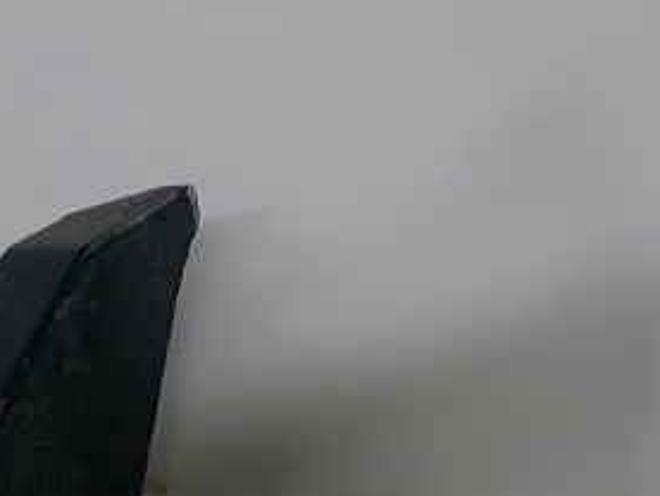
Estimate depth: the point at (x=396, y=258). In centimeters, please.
Approximately 11.4 centimeters.
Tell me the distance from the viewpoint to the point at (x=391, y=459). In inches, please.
The depth is 4.0 inches.
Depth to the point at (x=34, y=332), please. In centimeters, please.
About 7.0 centimeters from the camera.
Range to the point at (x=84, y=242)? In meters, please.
Its depth is about 0.079 meters.
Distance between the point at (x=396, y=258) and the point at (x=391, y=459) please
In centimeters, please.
roughly 2.4 centimeters
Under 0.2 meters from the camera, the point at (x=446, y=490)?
yes
